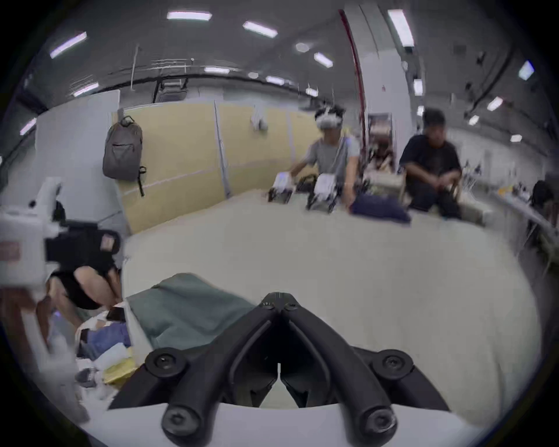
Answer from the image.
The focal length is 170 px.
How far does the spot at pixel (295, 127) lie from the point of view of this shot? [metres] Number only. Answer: 2.028
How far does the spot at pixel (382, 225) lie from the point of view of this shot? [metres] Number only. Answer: 0.746
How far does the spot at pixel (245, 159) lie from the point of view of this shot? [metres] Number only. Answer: 1.652
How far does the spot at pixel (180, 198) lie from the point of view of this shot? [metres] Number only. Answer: 1.275
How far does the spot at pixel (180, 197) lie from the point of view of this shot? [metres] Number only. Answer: 1.266
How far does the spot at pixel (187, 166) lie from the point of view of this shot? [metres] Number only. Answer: 1.246
